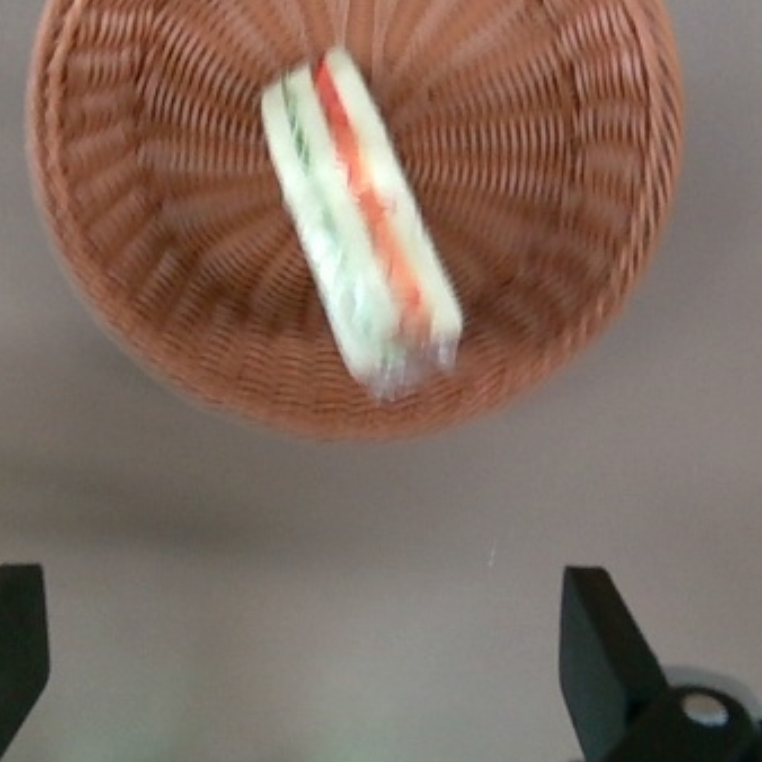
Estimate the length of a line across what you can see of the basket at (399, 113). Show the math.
Real span: about 28.9 cm
Edges: (30, 113), (679, 113)
Apparent span = 679 - 30 = 649 px
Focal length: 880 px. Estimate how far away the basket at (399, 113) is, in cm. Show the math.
Distance from the camera = focal length * real span / apparent span = 880 * 28.9 / 649 = 39.2 cm
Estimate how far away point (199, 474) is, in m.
0.528
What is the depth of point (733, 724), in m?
0.101
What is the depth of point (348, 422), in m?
0.447
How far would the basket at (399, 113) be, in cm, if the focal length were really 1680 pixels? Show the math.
Distance from the camera = focal length * real span / apparent span = 1680 * 28.9 / 649 = 74.8 cm
